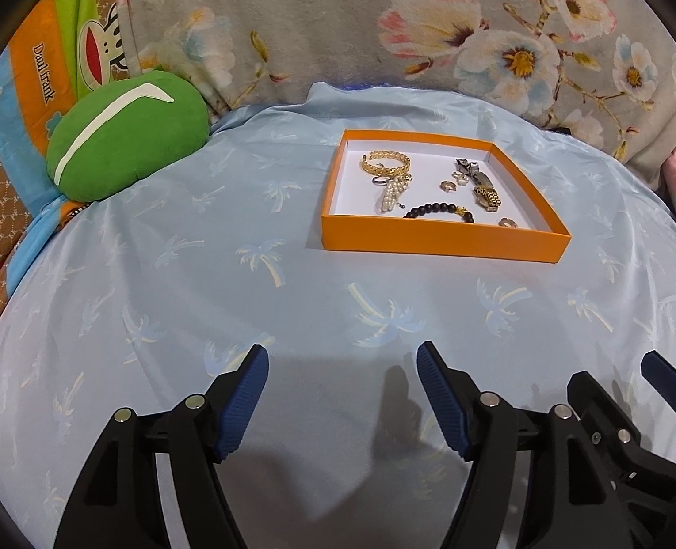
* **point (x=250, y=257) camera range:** 0.202 m
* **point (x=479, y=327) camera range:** 0.149 m
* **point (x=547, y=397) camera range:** 0.110 m
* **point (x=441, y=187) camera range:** 0.266 m
